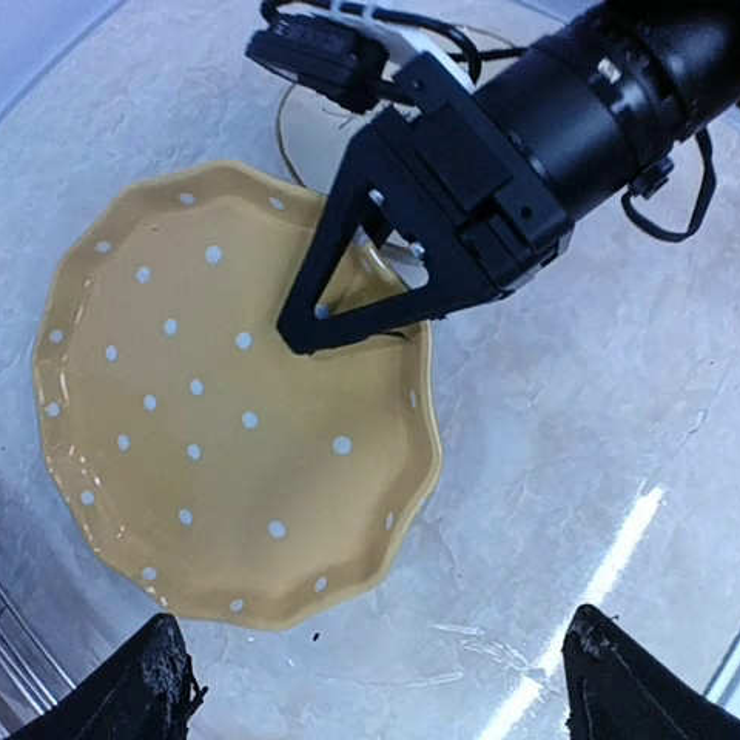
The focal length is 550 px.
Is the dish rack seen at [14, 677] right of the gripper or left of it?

Left.

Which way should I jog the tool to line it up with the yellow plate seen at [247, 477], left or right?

Left.

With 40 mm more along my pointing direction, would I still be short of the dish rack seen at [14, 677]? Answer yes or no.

Yes.

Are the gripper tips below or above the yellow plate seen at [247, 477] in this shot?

Below.

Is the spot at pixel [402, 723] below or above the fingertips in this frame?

Below.

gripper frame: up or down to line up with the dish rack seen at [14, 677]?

Down.

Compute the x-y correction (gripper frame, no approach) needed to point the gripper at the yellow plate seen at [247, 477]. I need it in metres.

0.049 m left and 0.047 m down.

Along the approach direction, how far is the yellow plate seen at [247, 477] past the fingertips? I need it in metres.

0.113 m.

